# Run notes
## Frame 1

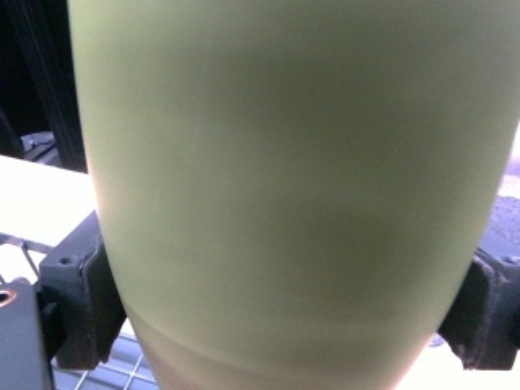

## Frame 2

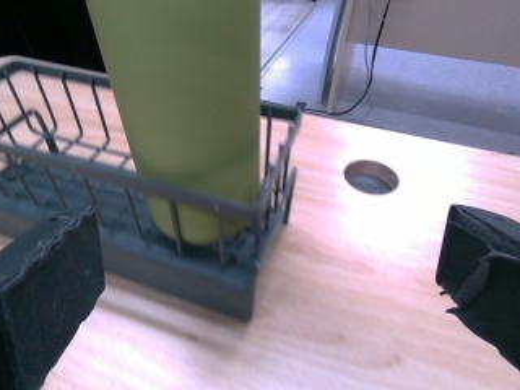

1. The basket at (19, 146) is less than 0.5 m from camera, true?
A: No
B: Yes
B
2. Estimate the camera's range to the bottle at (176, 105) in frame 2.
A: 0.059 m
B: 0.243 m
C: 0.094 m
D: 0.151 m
D
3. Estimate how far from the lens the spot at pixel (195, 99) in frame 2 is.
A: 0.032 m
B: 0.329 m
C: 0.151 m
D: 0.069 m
C
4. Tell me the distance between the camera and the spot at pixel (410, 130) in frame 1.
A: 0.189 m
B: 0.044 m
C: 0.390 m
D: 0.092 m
B
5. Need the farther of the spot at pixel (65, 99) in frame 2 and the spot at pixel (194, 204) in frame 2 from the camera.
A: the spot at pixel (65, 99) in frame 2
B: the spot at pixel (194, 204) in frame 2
A
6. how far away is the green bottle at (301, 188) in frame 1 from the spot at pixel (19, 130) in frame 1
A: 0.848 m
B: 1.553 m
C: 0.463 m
B
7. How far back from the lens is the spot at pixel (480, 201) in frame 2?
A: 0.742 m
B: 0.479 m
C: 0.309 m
C
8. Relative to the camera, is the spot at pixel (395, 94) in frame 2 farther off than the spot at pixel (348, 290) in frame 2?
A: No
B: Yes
B
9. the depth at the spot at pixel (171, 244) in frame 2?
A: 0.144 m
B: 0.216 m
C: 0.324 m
B
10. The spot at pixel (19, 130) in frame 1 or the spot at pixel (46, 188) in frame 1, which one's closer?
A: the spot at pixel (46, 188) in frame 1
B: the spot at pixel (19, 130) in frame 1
A
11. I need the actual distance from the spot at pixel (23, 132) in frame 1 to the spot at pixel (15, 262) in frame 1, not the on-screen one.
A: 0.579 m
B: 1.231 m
B
